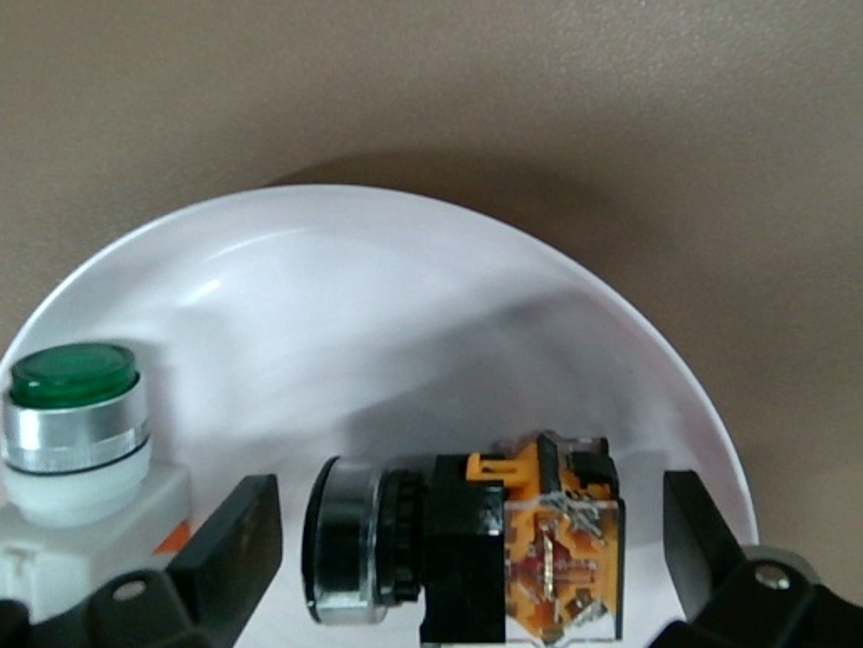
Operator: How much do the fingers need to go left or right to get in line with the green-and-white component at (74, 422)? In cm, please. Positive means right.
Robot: -8.2
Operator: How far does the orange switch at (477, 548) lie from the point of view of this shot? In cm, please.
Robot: 13.6
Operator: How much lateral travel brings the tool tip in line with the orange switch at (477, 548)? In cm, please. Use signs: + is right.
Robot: 0.3
